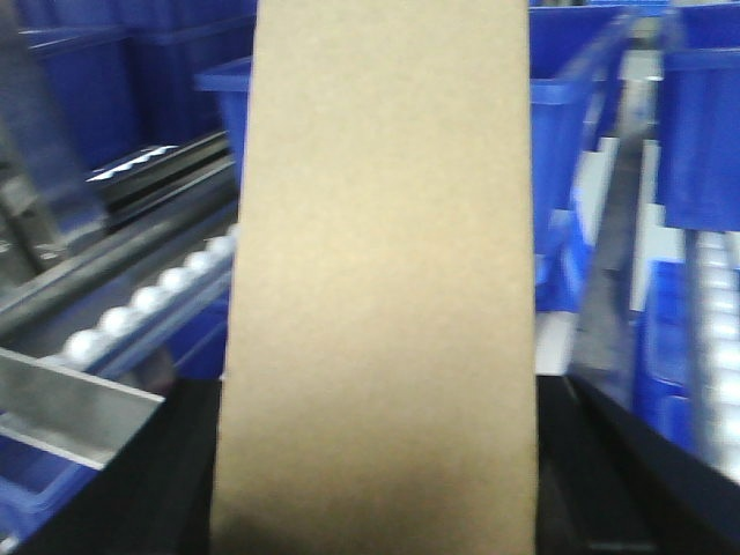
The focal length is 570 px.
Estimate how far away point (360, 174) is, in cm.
8.9
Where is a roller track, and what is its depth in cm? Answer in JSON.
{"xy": [140, 301], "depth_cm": 52.5}
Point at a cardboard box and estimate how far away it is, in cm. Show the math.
Location: (380, 232)
Edges: (234, 277), (533, 277)
Size in the image = 533 - 234 = 299 px
Real size ≈ 4.6 cm
Depth = focal length · real size / size in the image = 570 · 4.6 / 299 = 8.8 cm
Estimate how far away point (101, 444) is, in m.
0.42
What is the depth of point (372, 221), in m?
0.09
